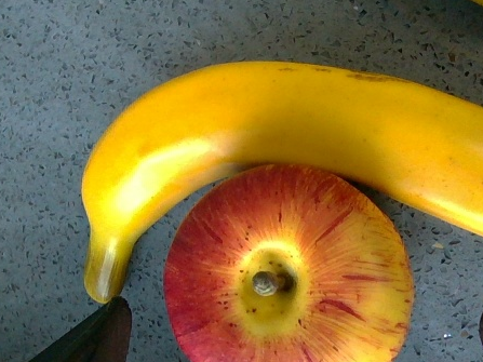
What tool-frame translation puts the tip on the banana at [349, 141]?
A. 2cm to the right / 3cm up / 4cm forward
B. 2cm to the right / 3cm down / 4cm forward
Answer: A
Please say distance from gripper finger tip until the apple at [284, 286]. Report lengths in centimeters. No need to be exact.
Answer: 1cm.
